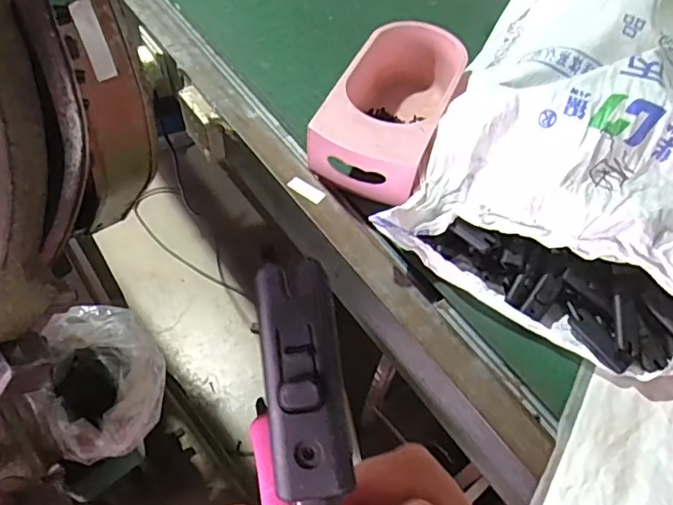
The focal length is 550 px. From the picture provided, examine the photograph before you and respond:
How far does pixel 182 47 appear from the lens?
85.7 cm

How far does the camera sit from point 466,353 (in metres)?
0.602

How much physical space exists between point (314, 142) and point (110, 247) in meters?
1.086

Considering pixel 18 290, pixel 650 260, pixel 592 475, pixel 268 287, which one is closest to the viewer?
pixel 268 287

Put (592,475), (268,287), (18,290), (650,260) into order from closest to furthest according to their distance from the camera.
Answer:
(268,287)
(18,290)
(592,475)
(650,260)

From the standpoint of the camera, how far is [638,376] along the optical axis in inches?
23.74

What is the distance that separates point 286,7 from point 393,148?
0.466 m

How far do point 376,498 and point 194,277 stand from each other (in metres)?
1.411

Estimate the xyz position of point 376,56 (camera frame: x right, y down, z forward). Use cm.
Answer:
(6.0, -28.8, 80.5)

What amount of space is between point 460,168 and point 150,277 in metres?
1.122

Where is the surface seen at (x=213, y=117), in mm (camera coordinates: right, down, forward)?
(-178, -195, 790)

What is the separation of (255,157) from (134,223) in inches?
39.97

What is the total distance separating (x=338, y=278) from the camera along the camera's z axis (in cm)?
71.7

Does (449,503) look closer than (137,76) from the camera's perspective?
Yes

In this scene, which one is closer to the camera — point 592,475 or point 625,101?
point 592,475

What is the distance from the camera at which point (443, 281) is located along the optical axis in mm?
659

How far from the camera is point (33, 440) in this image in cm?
50.4

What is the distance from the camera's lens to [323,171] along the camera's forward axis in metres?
0.712

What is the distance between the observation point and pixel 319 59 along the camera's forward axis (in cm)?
89.9

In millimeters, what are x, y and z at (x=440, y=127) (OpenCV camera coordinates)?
(130, -156, 683)

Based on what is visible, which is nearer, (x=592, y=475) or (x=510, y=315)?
(x=592, y=475)

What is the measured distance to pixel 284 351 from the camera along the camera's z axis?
184 millimetres

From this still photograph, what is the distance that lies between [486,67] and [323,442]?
72.8cm
